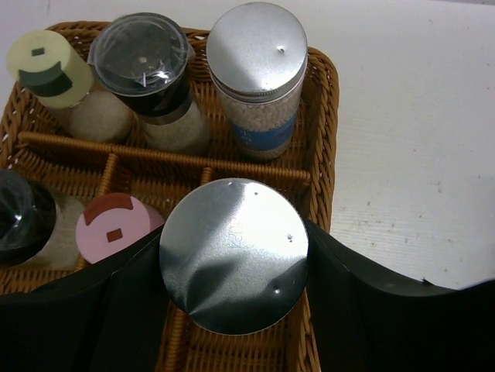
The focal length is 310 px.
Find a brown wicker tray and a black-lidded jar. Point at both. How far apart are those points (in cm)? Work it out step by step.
Brown wicker tray: pixel (83, 170), depth ≈ 30.9 cm
Black-lidded jar: pixel (138, 60), depth ≈ 19.0 cm
Gap across the image ≈ 11.7 cm
Depth gap = 30.9 - 19.0 = 11.9 cm
Straight-line distance = √(gap across the image² + depth gap²) = √(11.7² + 11.9²) = 16.7 cm
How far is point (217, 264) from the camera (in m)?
0.108
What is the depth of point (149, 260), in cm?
10.8
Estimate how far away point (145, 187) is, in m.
0.304
